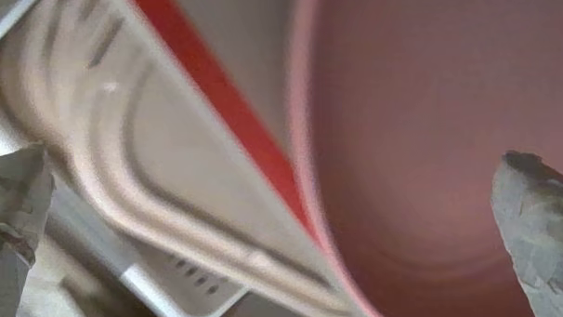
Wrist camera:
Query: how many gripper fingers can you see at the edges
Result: Two gripper fingers are visible, one on each side.
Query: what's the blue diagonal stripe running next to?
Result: The stripe is red, not blue
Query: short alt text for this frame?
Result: Blurry pink dish beside beige molded item
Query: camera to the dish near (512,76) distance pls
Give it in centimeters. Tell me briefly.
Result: The depth of the dish near (512,76) is 21.8 cm.
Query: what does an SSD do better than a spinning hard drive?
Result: It reads and writes data much faster because it has no moving parts.
